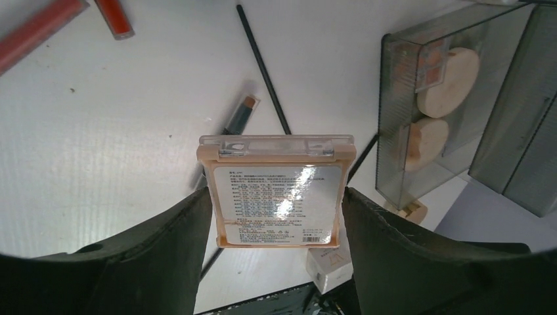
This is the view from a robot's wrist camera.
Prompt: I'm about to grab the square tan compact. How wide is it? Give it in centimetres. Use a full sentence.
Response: The true width of the square tan compact is 6.4 centimeters.

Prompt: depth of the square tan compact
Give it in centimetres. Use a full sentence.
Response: The distance from the camera to the square tan compact is 12.8 centimeters.

